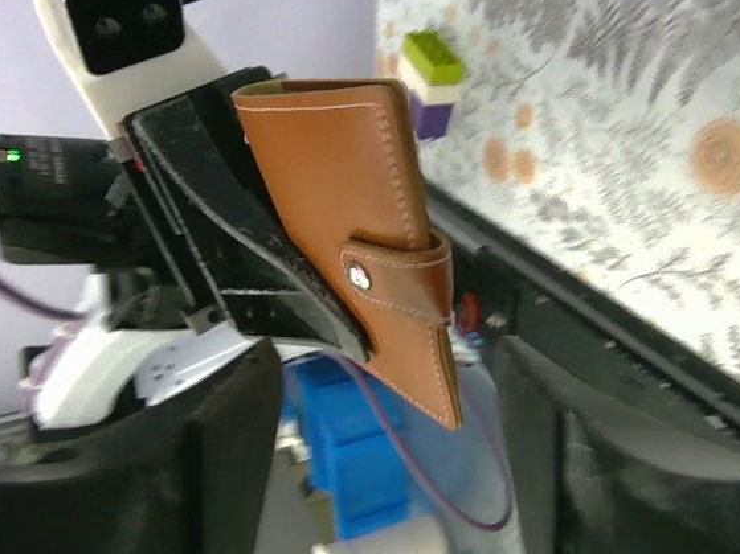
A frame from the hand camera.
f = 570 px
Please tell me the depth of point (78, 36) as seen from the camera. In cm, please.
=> 21 centimeters.
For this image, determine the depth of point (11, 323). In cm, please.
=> 75 centimeters.
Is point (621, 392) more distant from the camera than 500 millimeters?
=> No.
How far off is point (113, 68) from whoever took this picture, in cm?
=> 22 centimeters.
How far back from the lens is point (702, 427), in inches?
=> 13 inches.
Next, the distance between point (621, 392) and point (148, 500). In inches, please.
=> 15 inches.
